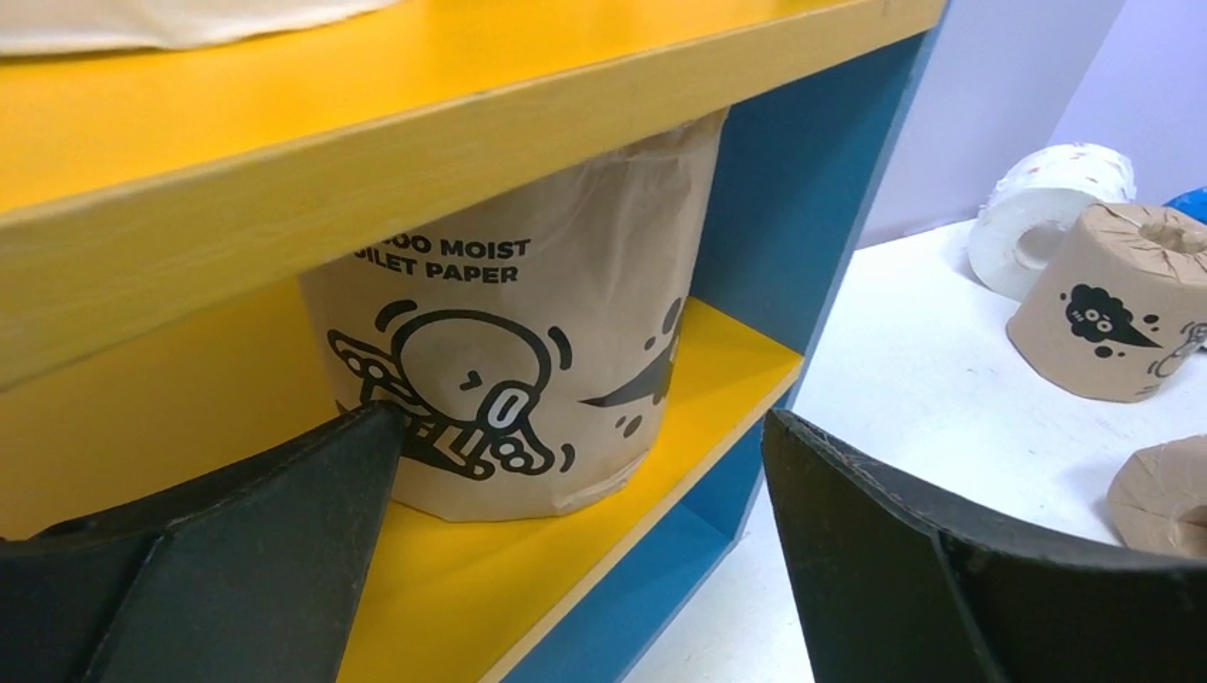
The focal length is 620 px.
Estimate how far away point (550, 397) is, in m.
0.146
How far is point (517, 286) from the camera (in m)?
0.122
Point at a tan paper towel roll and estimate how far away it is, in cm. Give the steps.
Location: (1108, 323)
Opposite edges: (1068, 389), (1184, 215)
Apparent span = sqrt((1184 - 1068)**2 + (389 - 215)**2) = 209 px
True span ~ 14.1 cm
Distance = focal length * true span / apparent span = 620 * 14.1 / 209 = 41.8 cm
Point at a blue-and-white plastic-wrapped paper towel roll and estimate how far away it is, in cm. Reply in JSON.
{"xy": [1071, 177], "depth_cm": 49.7}
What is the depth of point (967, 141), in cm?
59.2
